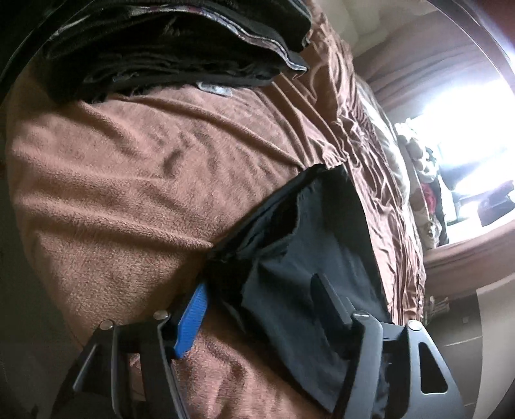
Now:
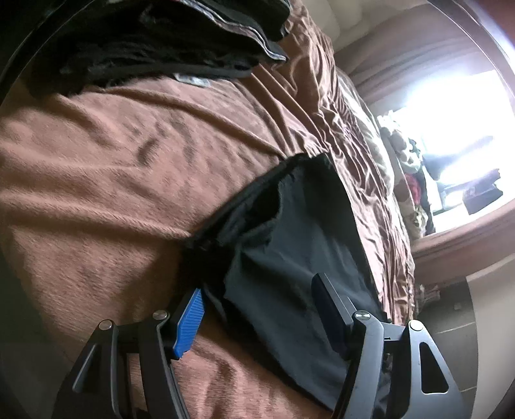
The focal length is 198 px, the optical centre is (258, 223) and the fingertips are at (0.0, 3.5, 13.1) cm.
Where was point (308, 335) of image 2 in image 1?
[316, 343]
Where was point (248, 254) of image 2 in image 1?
[265, 265]
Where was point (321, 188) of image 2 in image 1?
[337, 199]
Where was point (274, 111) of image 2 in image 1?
[293, 121]
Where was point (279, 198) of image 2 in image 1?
[297, 211]
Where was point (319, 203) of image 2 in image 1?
[334, 214]
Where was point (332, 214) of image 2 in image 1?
[347, 225]
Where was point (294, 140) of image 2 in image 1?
[313, 150]
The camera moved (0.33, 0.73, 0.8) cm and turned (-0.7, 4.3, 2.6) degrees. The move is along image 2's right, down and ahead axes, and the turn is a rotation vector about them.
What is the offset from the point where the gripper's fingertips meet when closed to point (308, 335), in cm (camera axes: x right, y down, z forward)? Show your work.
Match in image 1: (316, 343)
Lens distortion: too large to triangulate
Depth by eye: about 15.3 cm
Right of the camera: about 4.4 cm
Down from the camera: about 10.0 cm
Offset = (right, down, depth) - fingertips = (4.4, 10.0, 15.3) - (0.0, 3.5, 13.1) = (4.4, 6.5, 2.2) cm
Is that point where the fingertips would close? no
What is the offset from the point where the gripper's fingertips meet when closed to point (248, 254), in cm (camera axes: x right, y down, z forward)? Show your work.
Match in image 1: (265, 265)
Lens distortion: small
Corrected for the turn = (265, 265) rotated by (0.7, -4.3, -2.6) degrees = (252, 262)
Shift in y = 262 - 254 = 8 px, too small to triangulate
Depth by eye: about 13.8 cm
Right of the camera = (x - centre x) * depth / focal length = (248 - 258) * 13.8 / 198 = -0.7 cm
Down from the camera = (y - centre y) * depth / focal length = (254 - 223) * 13.8 / 198 = 2.2 cm
Offset = (right, down, depth) - fingertips = (-0.7, 2.2, 13.8) - (0.0, 3.5, 13.1) = (-0.7, -1.3, 0.7) cm
Is that point where the fingertips would close? maybe
